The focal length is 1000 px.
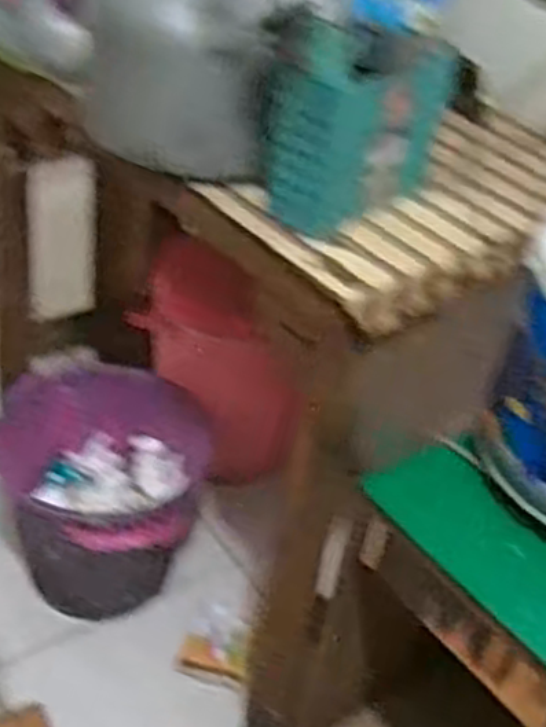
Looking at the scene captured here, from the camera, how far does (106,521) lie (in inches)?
51.88

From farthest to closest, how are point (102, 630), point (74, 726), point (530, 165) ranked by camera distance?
point (102, 630) → point (74, 726) → point (530, 165)

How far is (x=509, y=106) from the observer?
114.7 centimetres

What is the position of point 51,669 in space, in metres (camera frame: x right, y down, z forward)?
(-0.302, 0.418, 1.355)

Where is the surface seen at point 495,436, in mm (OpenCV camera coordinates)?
(200, 66, 904)

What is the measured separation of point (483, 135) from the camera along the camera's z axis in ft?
3.454

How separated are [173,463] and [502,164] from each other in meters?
0.665

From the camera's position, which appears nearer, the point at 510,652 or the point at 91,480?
the point at 510,652

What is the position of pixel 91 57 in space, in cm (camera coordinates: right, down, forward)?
(-16.9, -28.4, 93.2)

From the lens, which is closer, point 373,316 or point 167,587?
point 373,316

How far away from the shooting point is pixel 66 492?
1459 mm

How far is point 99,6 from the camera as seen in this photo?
2.977ft

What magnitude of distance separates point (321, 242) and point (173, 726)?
730 mm

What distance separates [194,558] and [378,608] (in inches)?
13.73

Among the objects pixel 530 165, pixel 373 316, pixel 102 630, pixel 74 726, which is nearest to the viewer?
pixel 373 316

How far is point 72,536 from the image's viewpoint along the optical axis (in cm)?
132.2

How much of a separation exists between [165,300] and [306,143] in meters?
0.688

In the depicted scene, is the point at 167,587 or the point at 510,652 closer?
the point at 510,652

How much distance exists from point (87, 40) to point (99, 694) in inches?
33.87

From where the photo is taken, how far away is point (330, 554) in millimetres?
1091

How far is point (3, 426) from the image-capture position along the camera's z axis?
1422 mm

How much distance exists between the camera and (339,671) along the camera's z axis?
1.242 metres

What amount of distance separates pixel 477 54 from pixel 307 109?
357 mm
